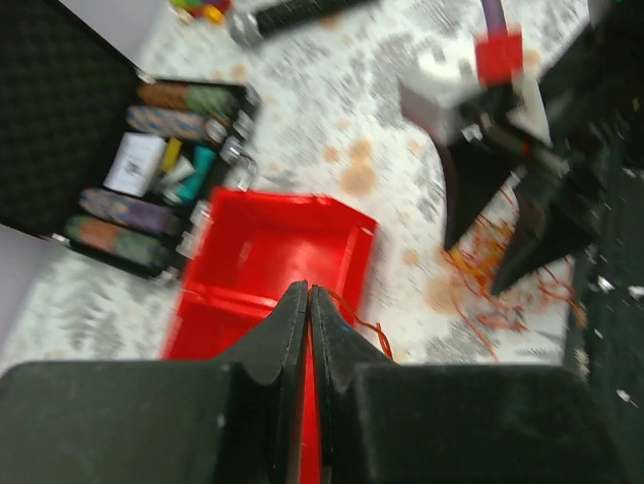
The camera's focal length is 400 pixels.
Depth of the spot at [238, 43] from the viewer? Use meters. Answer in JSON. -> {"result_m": 0.619}
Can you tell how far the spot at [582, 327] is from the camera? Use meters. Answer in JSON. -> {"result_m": 0.368}
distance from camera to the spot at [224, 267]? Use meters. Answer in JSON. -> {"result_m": 0.466}
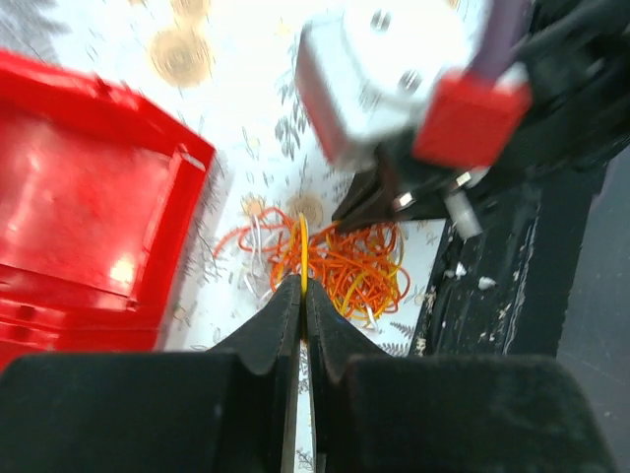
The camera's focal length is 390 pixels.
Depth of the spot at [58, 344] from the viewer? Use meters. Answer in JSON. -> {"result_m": 0.181}
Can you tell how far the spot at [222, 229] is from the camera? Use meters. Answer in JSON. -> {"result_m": 0.275}
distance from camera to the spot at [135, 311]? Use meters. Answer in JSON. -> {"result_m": 0.216}
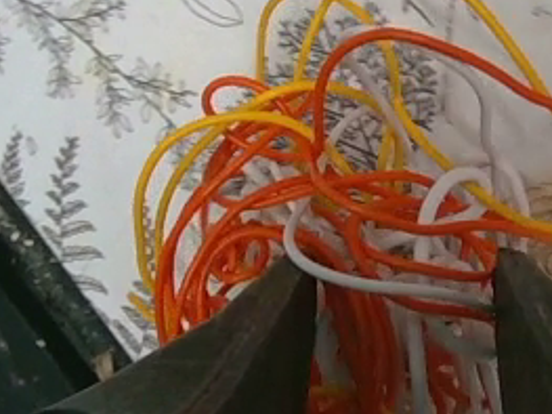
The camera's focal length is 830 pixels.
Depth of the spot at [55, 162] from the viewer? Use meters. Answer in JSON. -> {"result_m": 0.243}
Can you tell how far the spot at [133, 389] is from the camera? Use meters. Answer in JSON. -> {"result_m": 0.088}
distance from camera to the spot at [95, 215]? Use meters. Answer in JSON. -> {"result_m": 0.238}
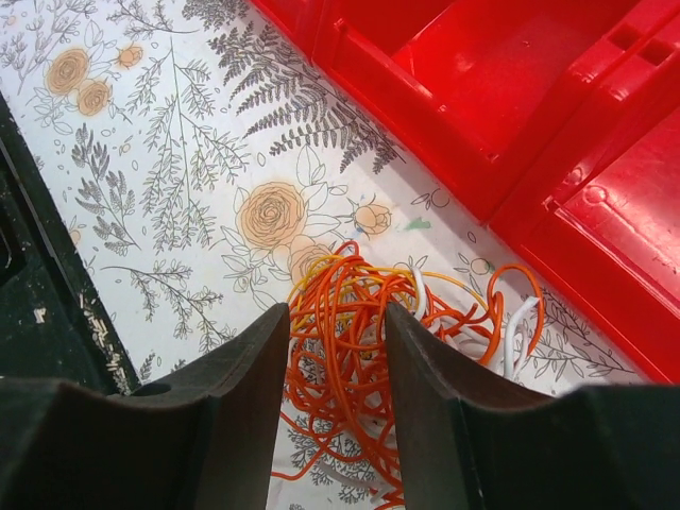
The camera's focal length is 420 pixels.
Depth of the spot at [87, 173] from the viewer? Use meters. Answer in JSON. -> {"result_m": 0.276}
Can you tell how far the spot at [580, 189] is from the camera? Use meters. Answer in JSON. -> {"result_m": 0.187}
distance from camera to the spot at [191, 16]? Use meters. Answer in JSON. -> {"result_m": 0.286}
